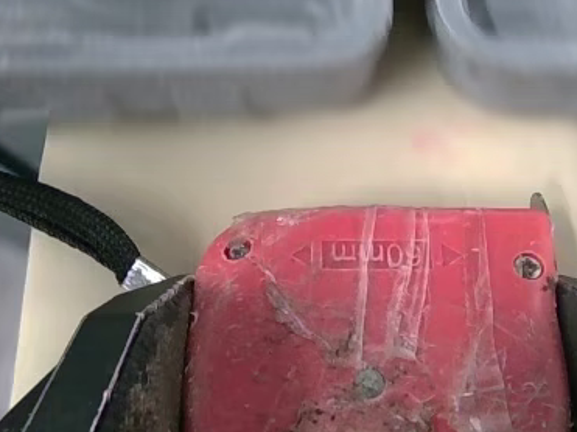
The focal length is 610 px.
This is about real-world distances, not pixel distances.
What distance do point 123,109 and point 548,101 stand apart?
0.260 ft

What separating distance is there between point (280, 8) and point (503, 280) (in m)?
0.069

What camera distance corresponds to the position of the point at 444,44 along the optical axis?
0.112 m

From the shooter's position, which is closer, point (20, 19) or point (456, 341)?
point (456, 341)

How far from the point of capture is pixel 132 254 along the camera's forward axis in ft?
0.344

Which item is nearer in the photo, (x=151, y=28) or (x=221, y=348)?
(x=221, y=348)

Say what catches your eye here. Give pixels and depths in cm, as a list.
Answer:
- red tape measure (369, 401): 8.4 cm

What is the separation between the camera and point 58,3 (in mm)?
132

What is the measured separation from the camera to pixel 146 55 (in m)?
0.110

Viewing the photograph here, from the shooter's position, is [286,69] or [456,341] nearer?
[456,341]

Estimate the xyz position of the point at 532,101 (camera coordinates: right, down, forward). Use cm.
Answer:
(4.5, -2.1, 11.3)

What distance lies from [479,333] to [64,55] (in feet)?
0.278

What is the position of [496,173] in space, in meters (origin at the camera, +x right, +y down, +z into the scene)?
(0.039, -0.008, 0.113)

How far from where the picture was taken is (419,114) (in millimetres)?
118

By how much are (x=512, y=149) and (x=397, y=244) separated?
1.42 inches

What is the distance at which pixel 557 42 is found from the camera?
0.107m

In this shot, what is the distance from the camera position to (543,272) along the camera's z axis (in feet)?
0.305

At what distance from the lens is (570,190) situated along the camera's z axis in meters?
0.110
